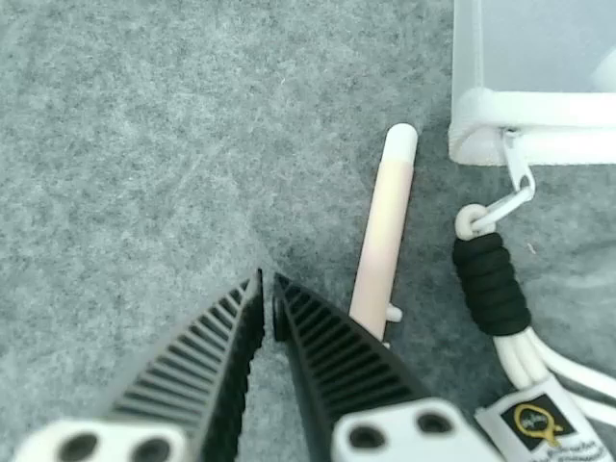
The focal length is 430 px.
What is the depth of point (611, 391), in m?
0.148
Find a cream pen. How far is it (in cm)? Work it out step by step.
Location: (383, 237)
Edge pixels: (366, 228), (401, 233)
Size in pixels = √((401 − 366)² + (233 − 228)²) = 35 px
True size ≈ 1.3 cm
Distance from the camera = focal length × true size ÷ size in pixels = 430 × 1.3 ÷ 35 = 16.0 cm
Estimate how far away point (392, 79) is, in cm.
18.9
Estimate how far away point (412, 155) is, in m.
0.170
